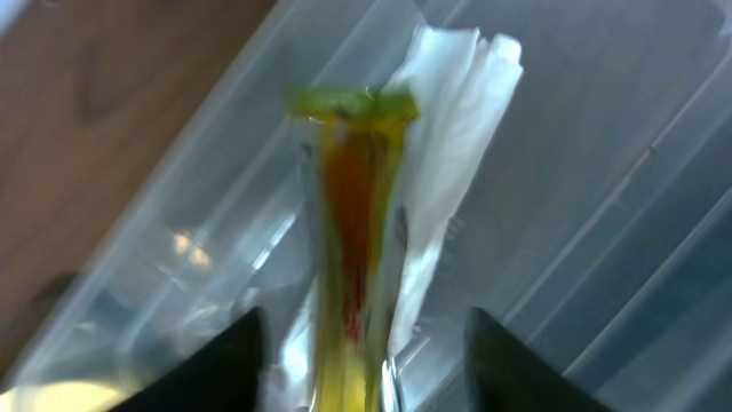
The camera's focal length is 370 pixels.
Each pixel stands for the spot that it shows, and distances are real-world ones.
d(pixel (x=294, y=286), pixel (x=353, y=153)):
8.3 centimetres
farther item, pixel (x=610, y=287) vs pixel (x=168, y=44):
pixel (x=168, y=44)
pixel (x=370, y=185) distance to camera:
15.6 centimetres
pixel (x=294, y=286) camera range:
19.8 centimetres
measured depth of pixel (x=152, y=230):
21.9 centimetres
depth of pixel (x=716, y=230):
16.9 centimetres
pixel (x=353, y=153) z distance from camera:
15.9 centimetres
